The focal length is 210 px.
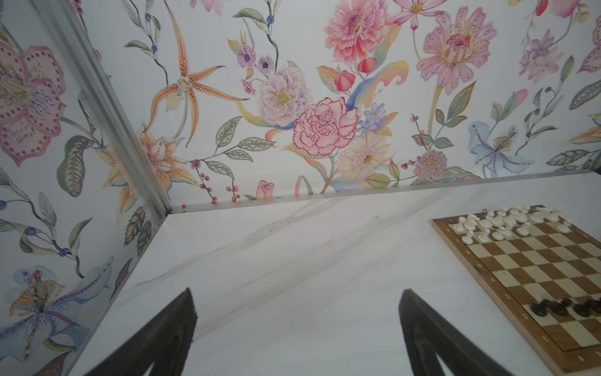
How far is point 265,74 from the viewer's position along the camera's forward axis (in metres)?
0.437

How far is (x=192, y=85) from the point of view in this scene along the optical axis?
435 mm

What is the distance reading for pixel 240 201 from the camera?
1.928ft

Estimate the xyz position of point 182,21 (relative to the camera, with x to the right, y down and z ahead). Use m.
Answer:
(-0.208, -0.273, 0.382)

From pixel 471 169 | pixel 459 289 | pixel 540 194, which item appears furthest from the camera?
pixel 471 169

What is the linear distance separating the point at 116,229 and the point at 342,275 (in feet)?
1.541

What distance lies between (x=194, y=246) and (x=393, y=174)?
517mm

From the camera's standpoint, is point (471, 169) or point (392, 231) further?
point (471, 169)

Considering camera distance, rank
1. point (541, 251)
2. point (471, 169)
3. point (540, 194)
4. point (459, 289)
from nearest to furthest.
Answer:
point (459, 289) < point (541, 251) < point (540, 194) < point (471, 169)

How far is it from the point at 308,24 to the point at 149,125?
38.8 centimetres

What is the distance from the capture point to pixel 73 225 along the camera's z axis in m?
0.363

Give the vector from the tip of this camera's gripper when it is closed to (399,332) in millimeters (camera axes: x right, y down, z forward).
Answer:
(144, 145, 201)

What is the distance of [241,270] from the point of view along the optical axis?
0.392 m

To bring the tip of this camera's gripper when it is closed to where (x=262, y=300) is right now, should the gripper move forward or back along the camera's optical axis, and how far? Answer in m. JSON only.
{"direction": "forward", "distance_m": 0.250}

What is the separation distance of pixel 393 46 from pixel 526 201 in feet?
1.457

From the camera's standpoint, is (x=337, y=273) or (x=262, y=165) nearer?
(x=337, y=273)

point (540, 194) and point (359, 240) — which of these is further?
point (540, 194)

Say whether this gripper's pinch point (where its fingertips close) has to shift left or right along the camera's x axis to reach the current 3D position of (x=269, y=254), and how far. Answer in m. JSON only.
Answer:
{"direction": "left", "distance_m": 0.055}

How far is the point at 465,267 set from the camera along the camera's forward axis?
36.5 cm

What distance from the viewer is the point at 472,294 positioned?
32.8cm

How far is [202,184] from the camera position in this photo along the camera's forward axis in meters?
0.554

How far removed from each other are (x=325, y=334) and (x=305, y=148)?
14.23 inches

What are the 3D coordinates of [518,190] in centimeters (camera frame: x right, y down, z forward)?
(53.5, 1.7, 51.0)

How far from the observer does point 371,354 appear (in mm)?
278

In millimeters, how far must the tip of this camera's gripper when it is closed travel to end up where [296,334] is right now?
258

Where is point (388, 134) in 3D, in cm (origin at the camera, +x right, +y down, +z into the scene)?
(22.5, -11.2, 52.3)

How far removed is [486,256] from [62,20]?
802 millimetres
